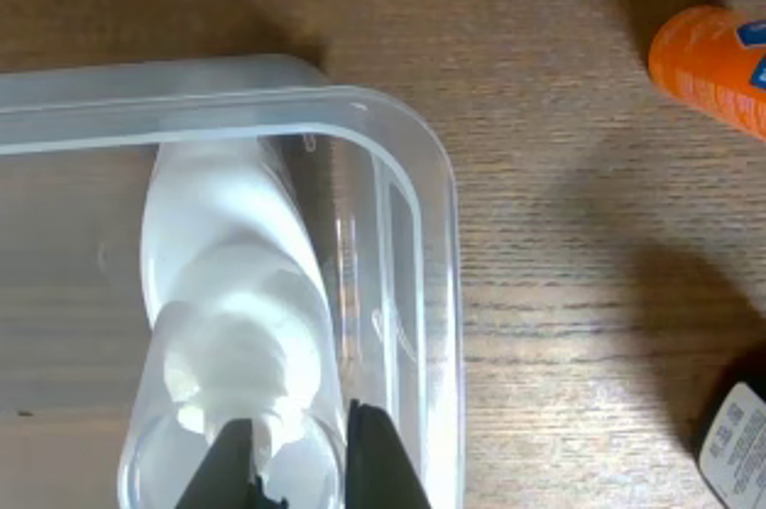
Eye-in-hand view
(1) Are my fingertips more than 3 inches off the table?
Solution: yep
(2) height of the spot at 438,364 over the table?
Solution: 3.7 inches
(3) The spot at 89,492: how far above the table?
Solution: 0.0 inches
